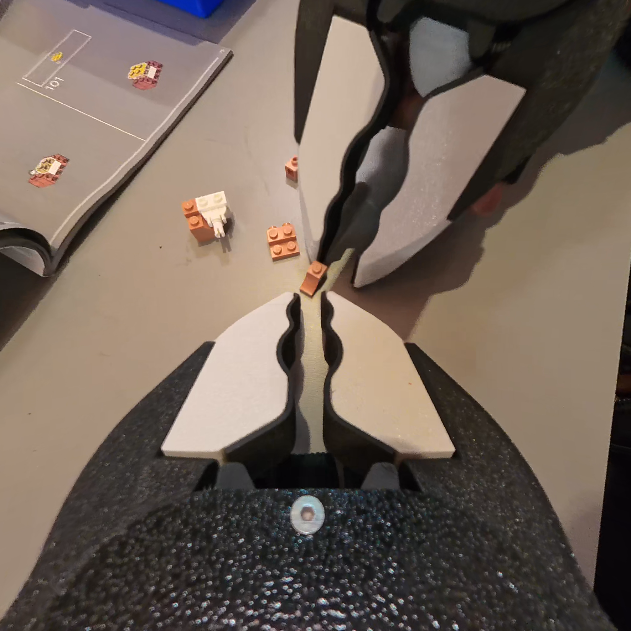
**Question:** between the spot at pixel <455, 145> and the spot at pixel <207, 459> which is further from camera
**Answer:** The spot at pixel <455, 145> is deeper.

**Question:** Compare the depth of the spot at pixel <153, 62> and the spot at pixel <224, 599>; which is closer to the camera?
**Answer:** The spot at pixel <224, 599>.

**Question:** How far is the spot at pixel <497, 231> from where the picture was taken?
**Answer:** Its depth is about 16.3 cm.

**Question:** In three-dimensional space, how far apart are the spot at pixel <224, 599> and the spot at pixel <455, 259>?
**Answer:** Approximately 16.5 cm.

